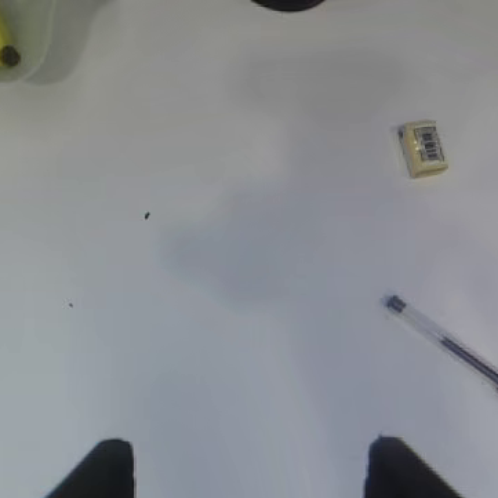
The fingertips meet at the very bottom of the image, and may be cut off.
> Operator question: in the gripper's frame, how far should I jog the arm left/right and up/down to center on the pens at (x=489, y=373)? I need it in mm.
Right: 144 mm; down: 108 mm
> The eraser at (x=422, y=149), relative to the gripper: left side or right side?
Right
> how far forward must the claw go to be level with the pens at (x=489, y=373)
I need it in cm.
26.3 cm
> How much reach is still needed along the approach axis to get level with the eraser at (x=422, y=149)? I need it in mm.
325 mm
